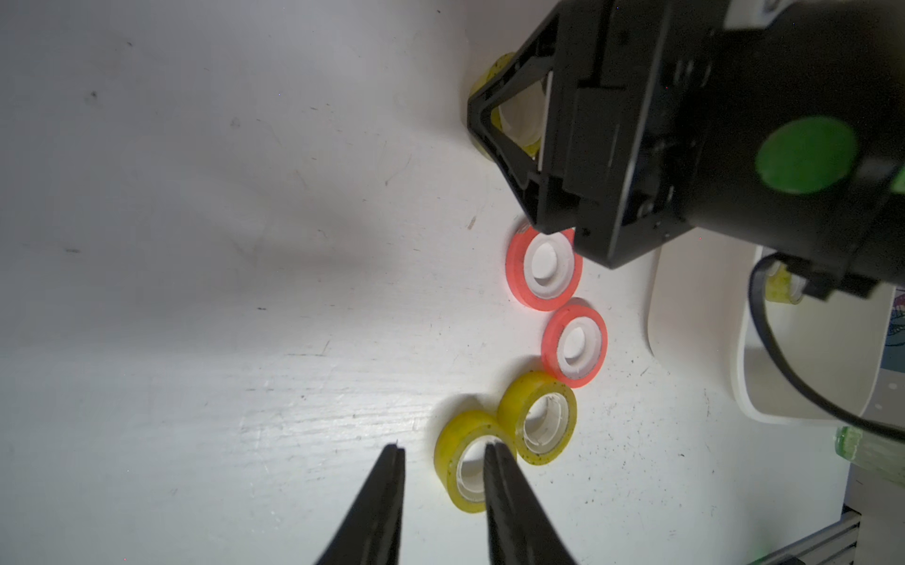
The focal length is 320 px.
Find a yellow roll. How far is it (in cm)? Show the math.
Position in the image: (542, 436)
Endpoints: (503, 396), (570, 438)
Size in pixels = √((570 − 503)² + (438 − 396)²) = 79 px
Real size ≈ 5.0 cm
Distance from the camera = focal length × real size ÷ size in pixels = 320 × 5.0 ÷ 79 = 20.3 cm
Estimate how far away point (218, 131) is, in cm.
12.8
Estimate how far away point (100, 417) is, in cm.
12.1
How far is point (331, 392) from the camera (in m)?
0.155
